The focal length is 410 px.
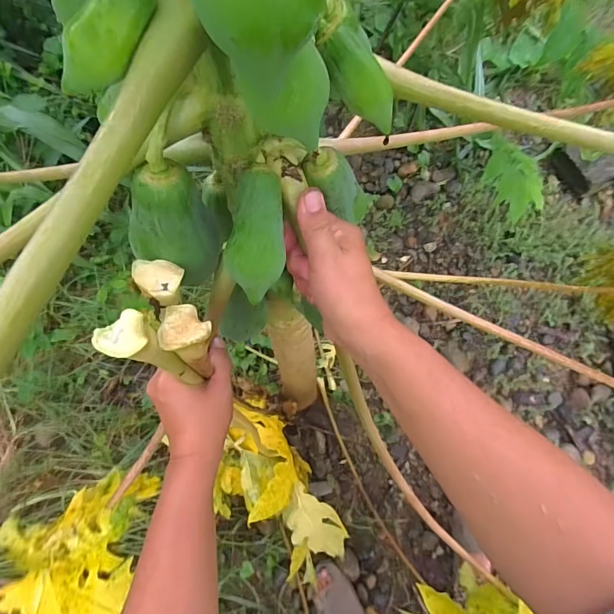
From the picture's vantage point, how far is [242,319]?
468 mm

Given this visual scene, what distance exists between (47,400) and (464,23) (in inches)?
62.64

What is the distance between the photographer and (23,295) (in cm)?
13.3

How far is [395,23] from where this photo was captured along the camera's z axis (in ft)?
4.322

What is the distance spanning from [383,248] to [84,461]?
1.171 metres

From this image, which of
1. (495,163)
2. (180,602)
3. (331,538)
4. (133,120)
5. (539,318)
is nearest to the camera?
(133,120)

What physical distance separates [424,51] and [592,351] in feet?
3.420

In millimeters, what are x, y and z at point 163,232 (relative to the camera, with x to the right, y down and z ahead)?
(-101, -52, 286)

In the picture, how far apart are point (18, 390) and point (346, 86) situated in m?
1.352

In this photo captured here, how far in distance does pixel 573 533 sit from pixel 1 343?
0.302 m

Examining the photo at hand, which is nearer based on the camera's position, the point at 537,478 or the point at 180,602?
the point at 537,478

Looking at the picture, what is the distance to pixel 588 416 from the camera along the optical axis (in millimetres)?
1191

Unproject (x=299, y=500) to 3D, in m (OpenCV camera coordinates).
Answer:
(-0.016, 0.424, 0.888)

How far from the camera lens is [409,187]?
1.520m

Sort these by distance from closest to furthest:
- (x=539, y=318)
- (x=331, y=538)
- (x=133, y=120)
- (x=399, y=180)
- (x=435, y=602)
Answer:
(x=133, y=120), (x=435, y=602), (x=331, y=538), (x=539, y=318), (x=399, y=180)

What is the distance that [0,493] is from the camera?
1168mm

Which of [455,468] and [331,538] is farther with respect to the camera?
[331,538]

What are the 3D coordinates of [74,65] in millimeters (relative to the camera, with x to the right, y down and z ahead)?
(-95, -99, 166)

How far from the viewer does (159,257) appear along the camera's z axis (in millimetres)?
302

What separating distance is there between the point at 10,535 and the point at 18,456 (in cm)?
57.1

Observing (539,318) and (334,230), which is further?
(539,318)

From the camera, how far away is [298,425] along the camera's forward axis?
4.072 feet

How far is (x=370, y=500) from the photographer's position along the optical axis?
3.834 ft
